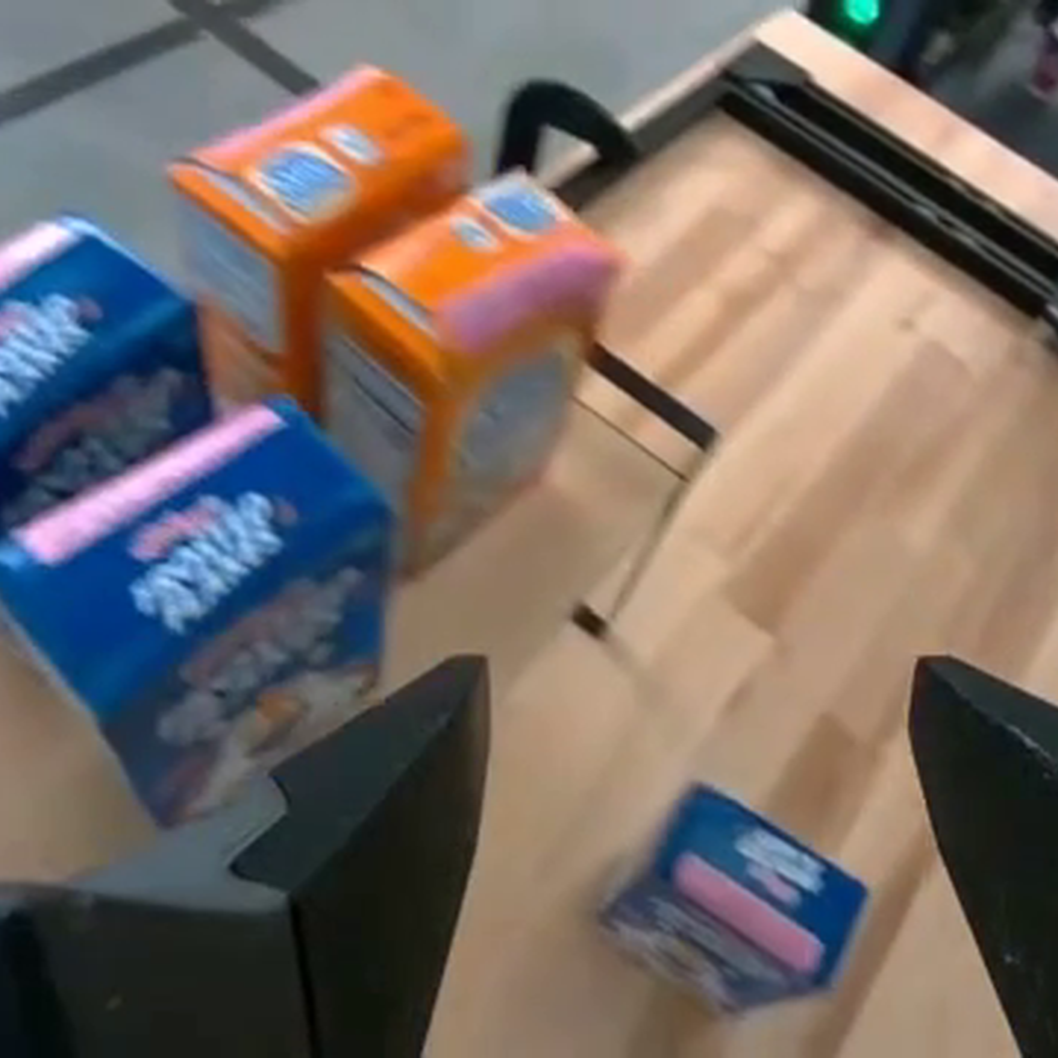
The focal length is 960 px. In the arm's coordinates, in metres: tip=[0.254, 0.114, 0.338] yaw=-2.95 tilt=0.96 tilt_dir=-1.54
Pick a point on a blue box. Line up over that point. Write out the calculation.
Blue box: at (192, 589)
Spot straight below the gripper: (469, 1046)
Error right in the picture ≈ -0.079 m
Error up in the picture ≈ 0.049 m
Picture right, in the arm's axes = (cos(yaw), sin(yaw)) = (cos(-2.95), sin(-2.95)) = (-0.982, -0.190)
Picture up, in the arm's axes = (-sin(yaw), cos(yaw)) = (0.190, -0.982)
Move = error right · picture right + error up · picture up = -0.079 · (-0.982, -0.190) + 0.049 · (0.190, -0.982) = (0.087, -0.033) m
Target = tip + move = (0.254, 0.114) + (0.087, -0.033) = (0.341, 0.081) m
Distance to move = √(0.087² + (-0.033)²) = 0.093 m
Lined up before the move (within 0.02 m)? 0.093 ≥ 0.02, so no
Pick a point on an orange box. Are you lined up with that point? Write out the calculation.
Orange box: at (465, 304)
Spot straight below the gripper: (469, 1046)
Error right in the picture ≈ -0.035 m
Error up in the picture ≈ 0.136 m
Picture right, in the arm's axes = (cos(yaw), sin(yaw)) = (cos(-2.95), sin(-2.95)) = (-0.982, -0.190)
Picture up, in the arm's axes = (-sin(yaw), cos(yaw)) = (0.190, -0.982)
Move = error right · picture right + error up · picture up = -0.035 · (-0.982, -0.190) + 0.136 · (0.190, -0.982) = (0.060, -0.127) m
Target = tip + move = (0.254, 0.114) + (0.060, -0.127) = (0.314, -0.013) m
Distance to move = √(0.060² + (-0.127)²) = 0.140 m
Lined up (within 0.02 m)? 0.140 ≥ 0.02, so no
